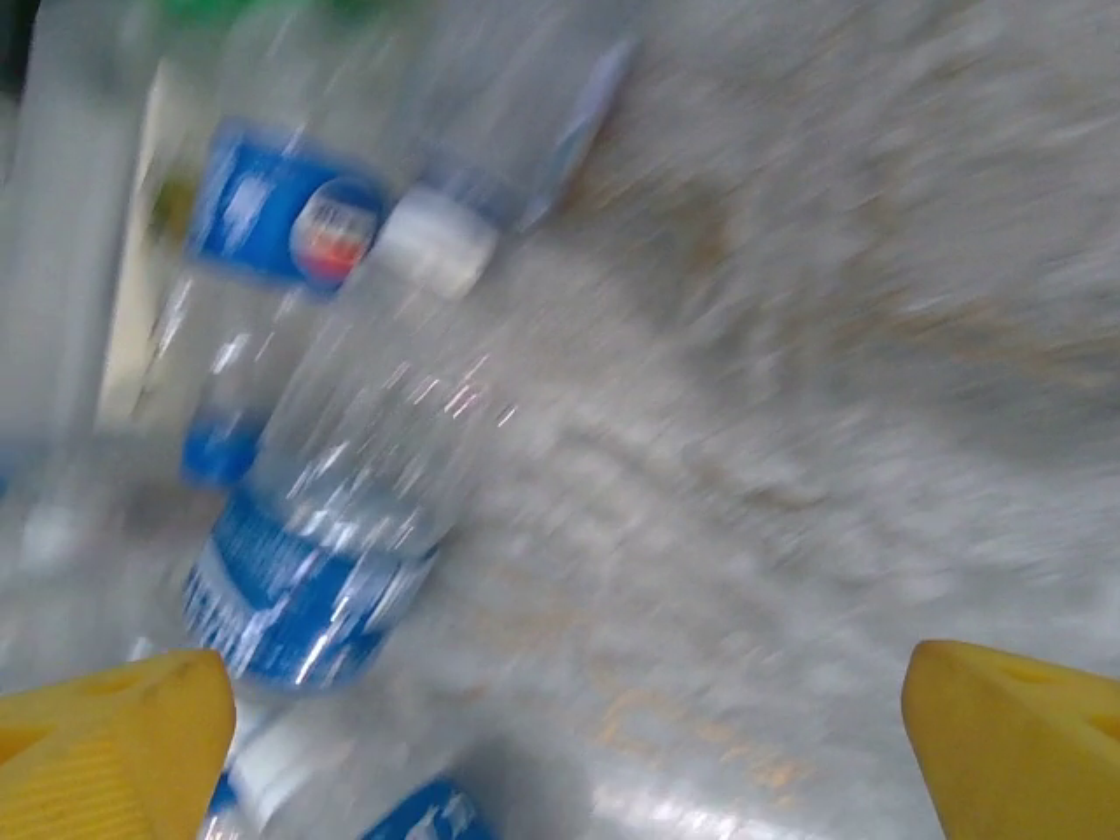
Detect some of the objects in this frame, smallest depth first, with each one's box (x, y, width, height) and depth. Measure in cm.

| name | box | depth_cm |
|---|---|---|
| clear plastic bottle | [186, 261, 314, 430] | 19.3 |
| clear plastic bottle | [184, 0, 243, 483] | 20.5 |
| clear plastic bottle | [383, 0, 261, 296] | 21.8 |
| clear plastic bottle | [229, 684, 265, 156] | 23.9 |

